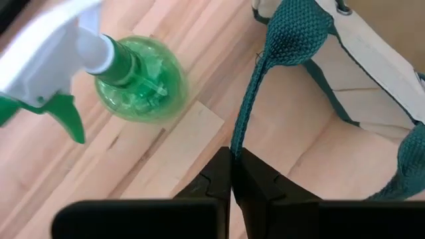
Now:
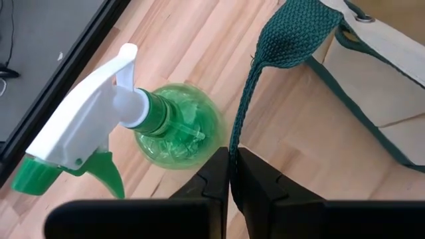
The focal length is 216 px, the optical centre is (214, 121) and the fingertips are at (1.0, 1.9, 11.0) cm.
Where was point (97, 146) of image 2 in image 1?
[59, 87]
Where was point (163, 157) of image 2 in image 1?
[125, 108]
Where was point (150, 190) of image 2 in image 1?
[110, 140]
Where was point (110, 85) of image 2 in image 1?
[74, 25]
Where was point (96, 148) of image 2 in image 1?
[58, 89]
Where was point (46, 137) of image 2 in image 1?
[7, 68]
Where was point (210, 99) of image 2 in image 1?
[175, 58]
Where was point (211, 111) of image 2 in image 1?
[175, 69]
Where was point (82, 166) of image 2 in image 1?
[43, 105]
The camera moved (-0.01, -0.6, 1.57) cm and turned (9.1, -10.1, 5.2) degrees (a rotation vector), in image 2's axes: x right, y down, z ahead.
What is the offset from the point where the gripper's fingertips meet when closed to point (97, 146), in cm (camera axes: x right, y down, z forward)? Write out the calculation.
Same point in image 1: (59, 87)
Lens distortion: small
Corrected for the turn = (59, 87) rotated by (-9.1, 10.1, -5.2) degrees = (111, 134)
Shift in x = 111 - 97 = 14 px
Pixels from centre = 111 - 214 = -103 px
Depth = (focal length × move right - pixels from centre × move ahead) / shift = (216 × (-0.01) - (-103) × 1.57) / 14 = (-2.16 - (-161.71)) / 14 = 159.55 / 14 = 11.4 cm
Right of the camera = (x - centre x) × depth / focal length = (97 - 214) × 11.4 / 216 = -6.2 cm
Down from the camera = (y - centre y) × depth / focal length = (146 - 121) × 11.4 / 216 = 1.3 cm
From the fingertips = (right, down, depth) - fingertips = (-6.2, 1.3, 11.4) - (1.0, 1.9, 11.0) = (-7.2, -0.6, 0.4) cm
Between the fingers? no
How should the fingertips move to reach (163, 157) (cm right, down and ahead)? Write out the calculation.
Same point in image 1: (125, 108)
Lens distortion: small
Corrected for the turn = (125, 108) rotated by (-9.1, 10.1, -5.2) degrees = (167, 148)
Shift in y = 148 - 157 = -9 px, too small to triangulate
Depth by eye ≈ 19.5 cm
Right of the camera = (x - centre x) × depth / focal length = (163 - 214) × 19.5 / 216 = -4.6 cm
Down from the camera = (y - centre y) × depth / focal length = (157 - 121) × 19.5 / 216 = 3.2 cm
From the fingertips = (right, down, depth) - fingertips = (-4.6, 3.2, 19.5) - (1.0, 1.9, 11.0) = (-5.6, 1.3, 8.5) cm
Between the fingers? no
